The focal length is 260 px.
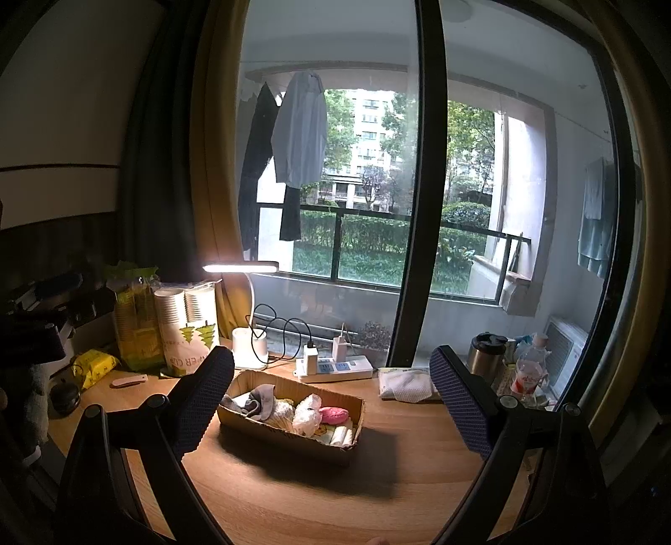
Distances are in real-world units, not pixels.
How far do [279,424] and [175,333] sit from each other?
0.30m

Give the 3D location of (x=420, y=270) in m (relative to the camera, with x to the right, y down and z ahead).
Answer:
(0.231, -0.009, 0.645)

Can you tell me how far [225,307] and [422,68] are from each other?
35.15 inches

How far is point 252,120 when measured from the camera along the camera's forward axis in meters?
0.70

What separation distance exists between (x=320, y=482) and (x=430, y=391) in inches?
12.75

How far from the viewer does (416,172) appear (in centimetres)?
62.6

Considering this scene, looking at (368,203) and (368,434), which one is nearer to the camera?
(368,434)

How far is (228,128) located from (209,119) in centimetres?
5.3

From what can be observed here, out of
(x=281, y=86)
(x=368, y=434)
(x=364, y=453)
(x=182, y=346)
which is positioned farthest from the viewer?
(x=281, y=86)

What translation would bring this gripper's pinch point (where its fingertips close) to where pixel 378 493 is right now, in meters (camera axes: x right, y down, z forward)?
(0.075, 0.312, 0.164)

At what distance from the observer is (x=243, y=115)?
26.87 inches

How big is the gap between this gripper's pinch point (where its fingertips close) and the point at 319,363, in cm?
53.6

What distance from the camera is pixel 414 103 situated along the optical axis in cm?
60.6

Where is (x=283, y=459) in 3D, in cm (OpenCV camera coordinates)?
(-8.1, 32.0, 35.5)

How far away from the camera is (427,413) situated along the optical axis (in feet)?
1.59

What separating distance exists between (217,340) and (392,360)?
0.49 meters

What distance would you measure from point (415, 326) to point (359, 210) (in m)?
0.36

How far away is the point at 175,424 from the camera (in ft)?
0.20

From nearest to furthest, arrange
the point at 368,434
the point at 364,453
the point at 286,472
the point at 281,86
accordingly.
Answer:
1. the point at 286,472
2. the point at 364,453
3. the point at 368,434
4. the point at 281,86

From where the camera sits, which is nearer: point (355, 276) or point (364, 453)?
point (364, 453)

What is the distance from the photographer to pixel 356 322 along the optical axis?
31.16 inches

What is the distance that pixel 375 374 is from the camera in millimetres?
637

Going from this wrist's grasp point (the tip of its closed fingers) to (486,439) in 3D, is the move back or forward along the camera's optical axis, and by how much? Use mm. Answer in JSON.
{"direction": "back", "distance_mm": 68}

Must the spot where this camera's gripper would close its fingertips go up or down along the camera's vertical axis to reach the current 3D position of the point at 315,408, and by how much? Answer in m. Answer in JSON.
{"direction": "down", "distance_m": 0.200}

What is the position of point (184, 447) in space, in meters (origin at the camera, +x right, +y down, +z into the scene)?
(-0.049, 0.058, 0.061)

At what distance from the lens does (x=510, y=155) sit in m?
1.00

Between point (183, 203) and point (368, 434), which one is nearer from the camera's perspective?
point (368, 434)
